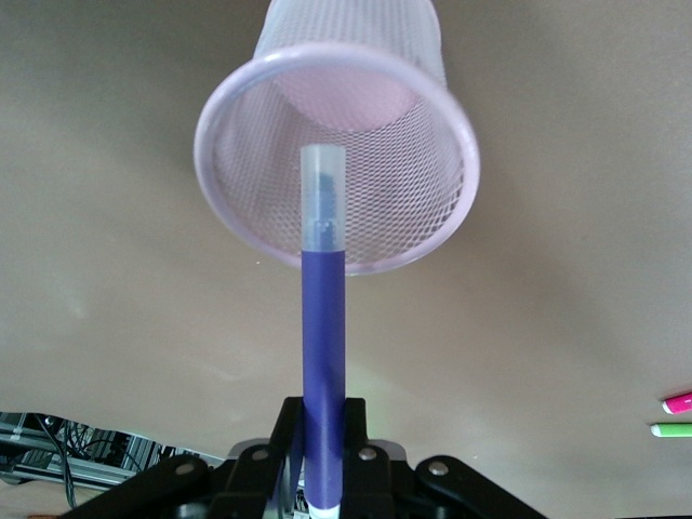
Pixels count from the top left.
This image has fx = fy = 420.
what's the real distance the point at (3, 372) to the point at (20, 34)
A rough figure will do. -> ~508 mm
From this vantage point, how far off is the point at (667, 269)? A rough figure will do. -> ~305 mm
I'd like the distance from the camera to the pink holder at (427, 162). A rough figure will do. -> ~167 mm
How far into the scene is the purple pen at (322, 346), counting from the camera? A rough figure will do. -> ~144 mm
Judging from the image, how far is the purple pen at (322, 346) from the point at (667, 269)? A rough figure will do. -> ~292 mm
